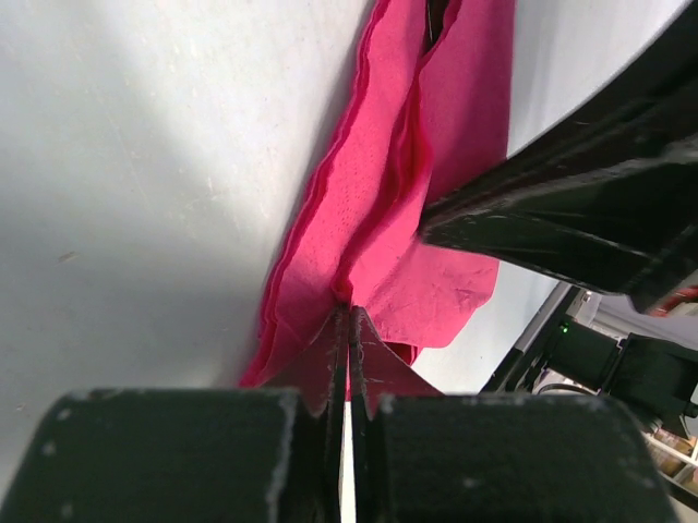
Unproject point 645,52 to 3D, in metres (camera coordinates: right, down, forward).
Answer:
(0.097, -0.070, 0.140)

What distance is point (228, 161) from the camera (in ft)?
0.334

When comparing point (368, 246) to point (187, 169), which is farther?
point (368, 246)

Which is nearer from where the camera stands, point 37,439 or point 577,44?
point 37,439

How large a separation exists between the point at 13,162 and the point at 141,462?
67 millimetres

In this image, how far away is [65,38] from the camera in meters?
0.071

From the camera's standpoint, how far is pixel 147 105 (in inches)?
3.30

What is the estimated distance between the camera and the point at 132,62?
79mm

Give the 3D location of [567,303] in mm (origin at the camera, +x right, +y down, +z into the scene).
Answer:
(244, 43, 480)

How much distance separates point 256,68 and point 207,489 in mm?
92

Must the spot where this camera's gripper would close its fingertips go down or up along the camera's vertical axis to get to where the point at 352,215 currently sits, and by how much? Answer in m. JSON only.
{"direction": "up", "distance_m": 0.034}

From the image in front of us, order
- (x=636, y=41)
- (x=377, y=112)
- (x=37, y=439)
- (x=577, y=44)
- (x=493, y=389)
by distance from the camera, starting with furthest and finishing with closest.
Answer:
(x=493, y=389)
(x=636, y=41)
(x=577, y=44)
(x=377, y=112)
(x=37, y=439)

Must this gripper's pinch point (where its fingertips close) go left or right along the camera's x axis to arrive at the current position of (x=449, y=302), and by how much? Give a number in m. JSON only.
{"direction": "right", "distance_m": 0.047}

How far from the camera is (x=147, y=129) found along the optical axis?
8.6cm

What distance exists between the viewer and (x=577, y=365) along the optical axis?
45.5cm

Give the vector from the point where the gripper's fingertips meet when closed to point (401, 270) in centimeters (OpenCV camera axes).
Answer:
(2.1, -1.5, 2.1)

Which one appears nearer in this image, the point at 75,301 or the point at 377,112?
the point at 75,301

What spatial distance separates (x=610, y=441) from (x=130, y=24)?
0.094 meters

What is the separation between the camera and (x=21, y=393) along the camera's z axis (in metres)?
0.087

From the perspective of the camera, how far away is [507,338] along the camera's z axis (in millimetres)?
374

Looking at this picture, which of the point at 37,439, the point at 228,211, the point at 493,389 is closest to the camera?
the point at 37,439

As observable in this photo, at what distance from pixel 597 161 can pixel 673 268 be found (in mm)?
50

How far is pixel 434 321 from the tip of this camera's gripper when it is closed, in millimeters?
57

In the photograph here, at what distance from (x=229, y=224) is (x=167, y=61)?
0.040 meters

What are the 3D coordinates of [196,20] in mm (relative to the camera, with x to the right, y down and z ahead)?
(-31, -49, 84)

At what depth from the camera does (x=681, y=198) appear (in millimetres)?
139

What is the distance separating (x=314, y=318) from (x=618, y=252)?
11.6 cm
